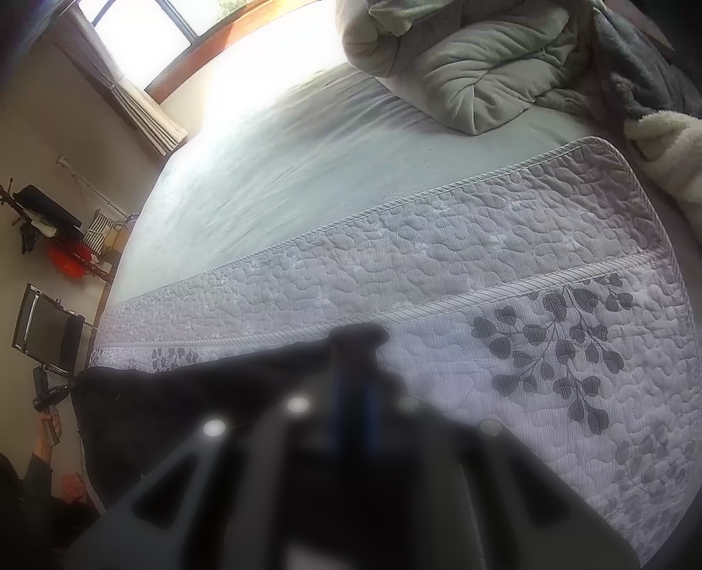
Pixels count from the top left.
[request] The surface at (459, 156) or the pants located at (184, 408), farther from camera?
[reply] The surface at (459, 156) is further.
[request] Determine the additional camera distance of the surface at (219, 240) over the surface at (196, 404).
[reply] My estimate is 285 millimetres.
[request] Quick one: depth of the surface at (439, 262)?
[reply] About 284 millimetres from the camera.
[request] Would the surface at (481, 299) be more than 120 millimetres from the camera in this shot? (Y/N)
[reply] Y
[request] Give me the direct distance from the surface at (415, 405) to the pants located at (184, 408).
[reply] approx 301 millimetres
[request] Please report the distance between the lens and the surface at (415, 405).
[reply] 78 millimetres.
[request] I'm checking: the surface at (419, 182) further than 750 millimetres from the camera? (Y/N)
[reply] N
